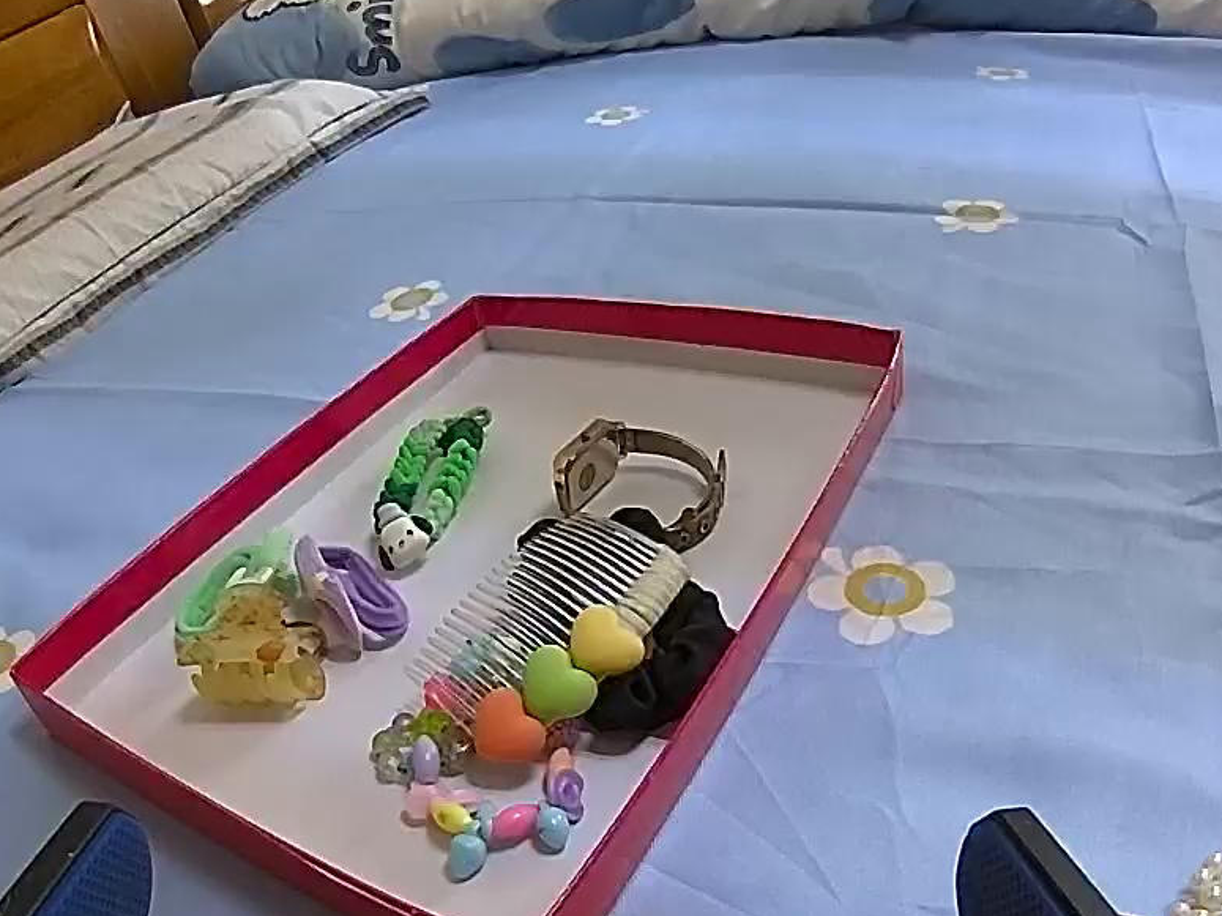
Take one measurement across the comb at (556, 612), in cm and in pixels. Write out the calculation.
True size ≈ 7.3 cm
Opposite edges: (462, 697), (644, 534)
Apparent size = √((644 − 462)² + (697 − 534)²) = 244 px
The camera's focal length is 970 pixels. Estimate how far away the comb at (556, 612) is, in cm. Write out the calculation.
Depth = focal length × true size / apparent size = 970 × 7.3 / 244 = 29.0 cm
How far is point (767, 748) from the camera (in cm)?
24.9
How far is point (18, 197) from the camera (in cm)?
82.8
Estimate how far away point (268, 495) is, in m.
0.378
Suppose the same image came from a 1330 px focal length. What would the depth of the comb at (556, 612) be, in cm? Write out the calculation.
Depth = focal length × true size / apparent size = 1330 × 7.3 / 244 = 39.8 cm
